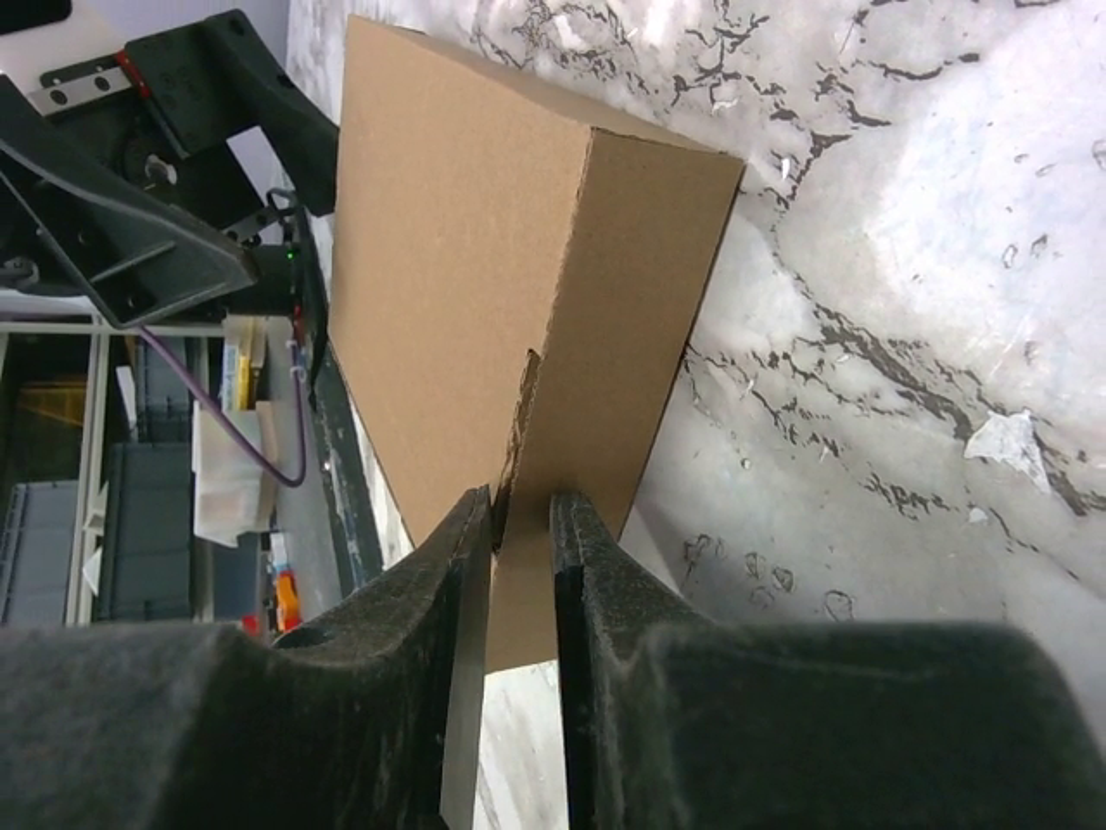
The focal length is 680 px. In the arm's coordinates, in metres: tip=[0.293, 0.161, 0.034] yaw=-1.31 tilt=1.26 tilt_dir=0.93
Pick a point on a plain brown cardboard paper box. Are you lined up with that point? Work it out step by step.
Plain brown cardboard paper box: at (527, 237)
Where the gripper would land if lowered vertically: (616, 493)
Gap right in the image ≈ 0.017 m (measured in the arm's xy plane; from this camera angle, the point appears left of the landing spot)
Gap up in the image ≈ 0.053 m
Image right, in the arm's axes = (cos(yaw), sin(yaw)) = (cos(-1.31), sin(-1.31)) = (0.258, -0.966)
Image up, in the arm's axes = (-sin(yaw), cos(yaw)) = (0.966, 0.258)
Move = gap right · image right + gap up · image up = 0.017 · (0.258, -0.966) + 0.053 · (0.966, 0.258) = (0.056, -0.003) m
Goal = tip + move = (0.293, 0.161) + (0.056, -0.003) = (0.349, 0.158) m
Distance to move = √(0.056² + (-0.003)²) = 0.056 m
Lined up (within 0.02 m)? 0.056 ≥ 0.02, so no
